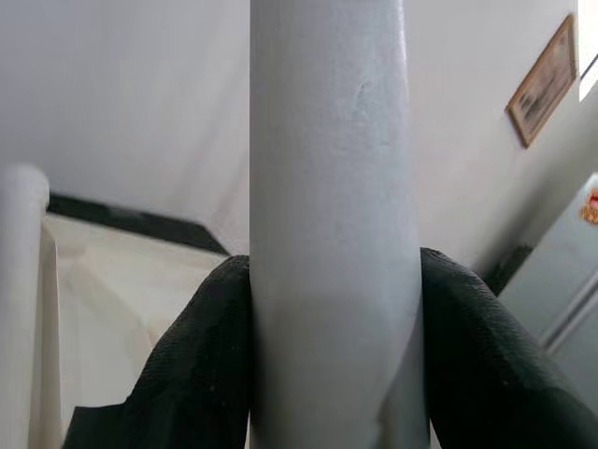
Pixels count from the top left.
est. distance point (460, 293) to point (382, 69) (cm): 4.6
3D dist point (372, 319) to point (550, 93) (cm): 148.1
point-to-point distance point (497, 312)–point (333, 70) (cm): 5.3
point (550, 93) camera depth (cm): 123.5
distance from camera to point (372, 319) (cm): 6.9
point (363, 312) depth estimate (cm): 6.9
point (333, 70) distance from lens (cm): 7.3
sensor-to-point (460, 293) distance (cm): 7.1
